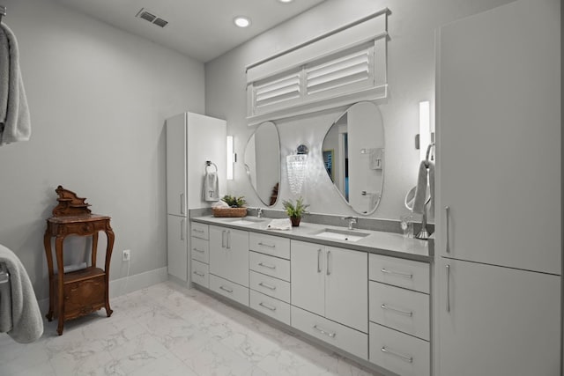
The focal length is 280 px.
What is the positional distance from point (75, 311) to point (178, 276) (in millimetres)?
1091

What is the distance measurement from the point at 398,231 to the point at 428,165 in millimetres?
655

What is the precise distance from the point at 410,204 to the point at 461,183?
631 mm

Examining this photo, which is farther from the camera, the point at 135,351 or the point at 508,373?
the point at 135,351

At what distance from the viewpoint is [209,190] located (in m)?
3.35

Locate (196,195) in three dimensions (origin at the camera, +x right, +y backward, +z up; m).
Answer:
(-1.01, -3.29, -0.09)

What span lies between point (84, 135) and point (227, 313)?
2268 mm

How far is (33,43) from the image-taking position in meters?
2.50

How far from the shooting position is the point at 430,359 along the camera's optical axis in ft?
5.18

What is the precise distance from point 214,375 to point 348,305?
0.98m

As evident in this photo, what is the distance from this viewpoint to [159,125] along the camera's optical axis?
3408 mm

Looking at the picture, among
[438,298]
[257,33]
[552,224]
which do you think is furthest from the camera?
[257,33]

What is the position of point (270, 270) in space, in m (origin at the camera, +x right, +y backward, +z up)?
(-0.10, -2.39, -0.70)

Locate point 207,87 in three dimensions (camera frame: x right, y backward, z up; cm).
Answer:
(-103, -388, 138)

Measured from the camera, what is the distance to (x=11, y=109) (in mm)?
1255

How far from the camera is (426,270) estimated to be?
62.2 inches

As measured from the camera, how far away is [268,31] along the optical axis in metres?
3.11

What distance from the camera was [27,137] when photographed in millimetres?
1358

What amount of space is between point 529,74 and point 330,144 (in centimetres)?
151

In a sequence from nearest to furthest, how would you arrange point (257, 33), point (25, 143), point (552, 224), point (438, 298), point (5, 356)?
point (552, 224), point (438, 298), point (5, 356), point (25, 143), point (257, 33)

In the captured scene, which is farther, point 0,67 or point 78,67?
point 78,67

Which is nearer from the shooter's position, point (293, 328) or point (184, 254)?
point (293, 328)

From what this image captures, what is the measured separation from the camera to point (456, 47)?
1.42 meters
